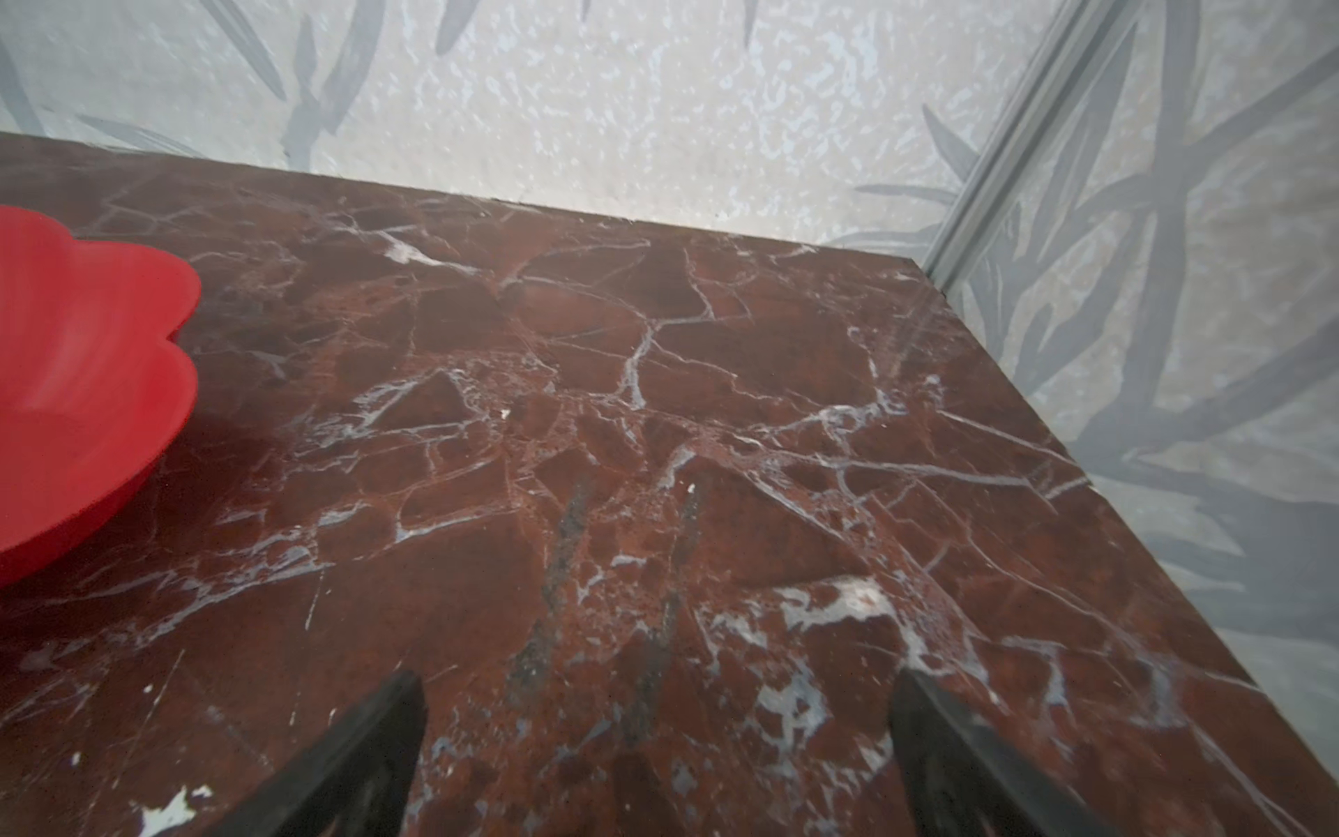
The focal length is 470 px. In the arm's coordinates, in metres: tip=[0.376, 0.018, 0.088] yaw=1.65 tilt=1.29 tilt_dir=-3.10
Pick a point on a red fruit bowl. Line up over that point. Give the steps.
Red fruit bowl: at (95, 300)
Spot straight below the gripper: (614, 789)
Offset right in the picture ≈ -0.234 m
Offset up in the picture ≈ 0.149 m
Picture right, in the arm's axes = (cos(yaw), sin(yaw)) = (cos(1.65), sin(1.65)) = (-0.079, 0.997)
Picture up, in the arm's axes = (-sin(yaw), cos(yaw)) = (-0.997, -0.079)
Move = offset right * picture right + offset up * picture up = -0.234 * (-0.079, 0.997) + 0.149 * (-0.997, -0.079) = (-0.130, -0.245) m
Goal = tip + move = (0.376, 0.018) + (-0.130, -0.245) = (0.246, -0.227) m
Distance to move = sqrt((-0.130)^2 + (-0.245)^2) = 0.277 m
Lined up to begin with (within 0.02 m)? 0.277 >= 0.02, so no
